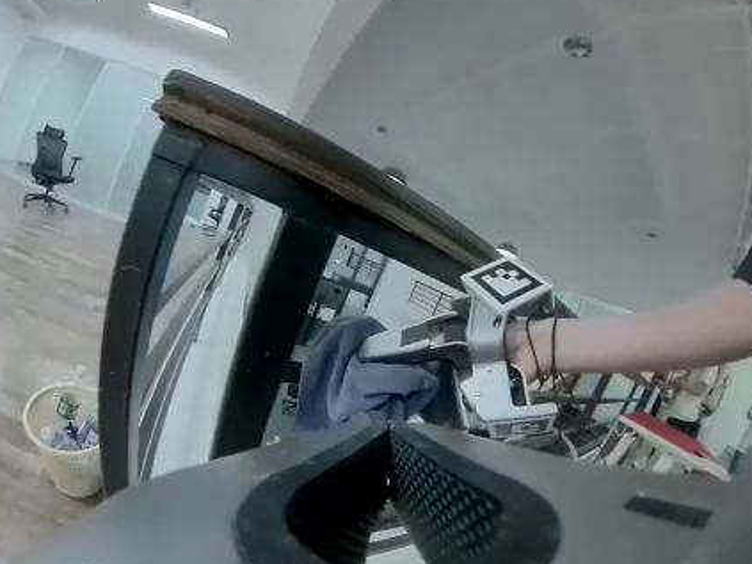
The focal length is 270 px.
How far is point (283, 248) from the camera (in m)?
0.269
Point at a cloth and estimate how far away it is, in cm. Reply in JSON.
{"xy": [342, 386], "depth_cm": 26.1}
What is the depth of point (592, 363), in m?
0.223
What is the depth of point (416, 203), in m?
0.326
